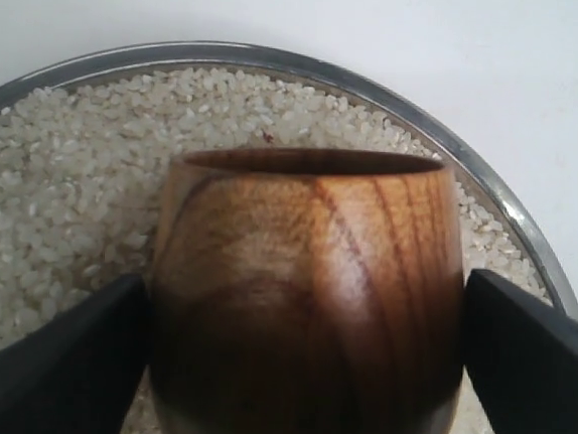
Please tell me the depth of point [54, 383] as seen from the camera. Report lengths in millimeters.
79 millimeters
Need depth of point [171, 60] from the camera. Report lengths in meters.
0.161 meters
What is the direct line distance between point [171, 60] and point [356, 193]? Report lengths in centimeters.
10.6 centimeters
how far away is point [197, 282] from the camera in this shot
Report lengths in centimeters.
8.6 centimeters
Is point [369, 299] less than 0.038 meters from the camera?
No
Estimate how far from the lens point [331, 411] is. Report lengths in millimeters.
82 millimeters
